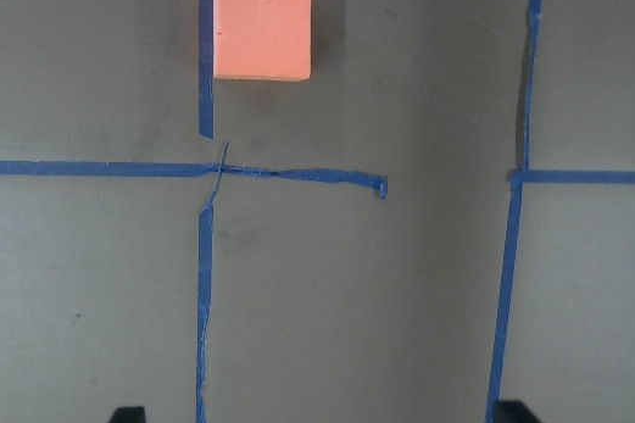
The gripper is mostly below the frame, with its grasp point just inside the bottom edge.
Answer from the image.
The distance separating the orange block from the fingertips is 252 mm.
